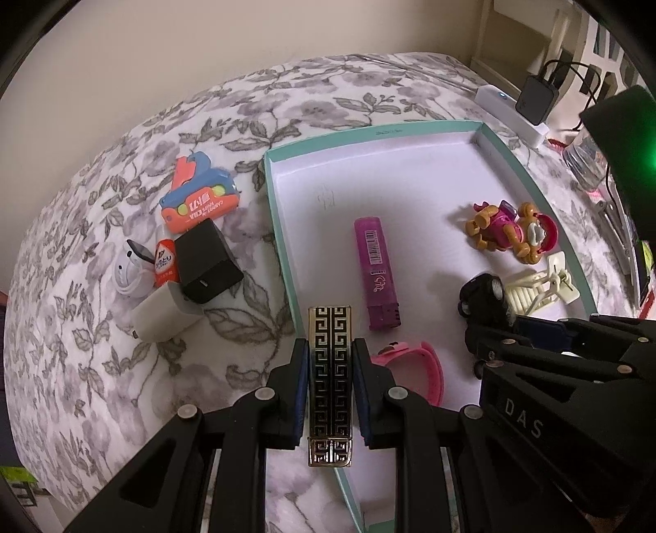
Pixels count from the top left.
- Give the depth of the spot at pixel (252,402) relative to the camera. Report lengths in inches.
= 2.9
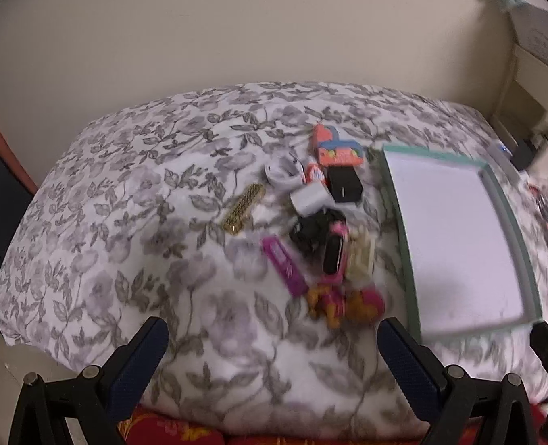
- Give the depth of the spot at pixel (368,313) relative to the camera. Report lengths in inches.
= 8.3
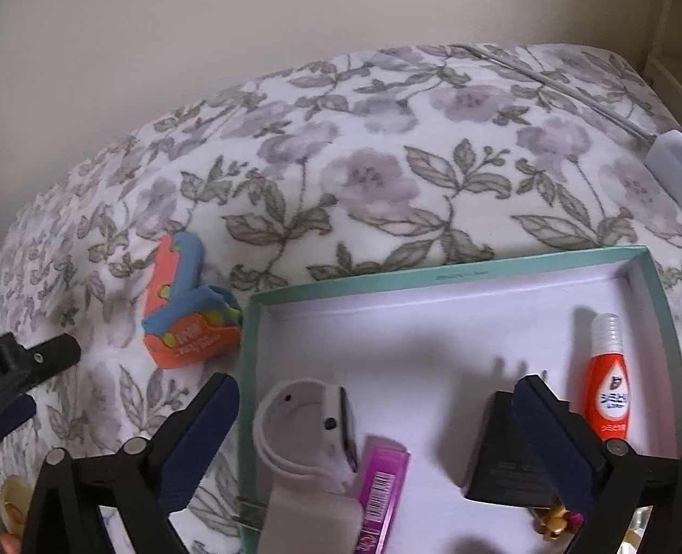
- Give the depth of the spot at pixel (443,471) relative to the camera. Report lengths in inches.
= 5.5
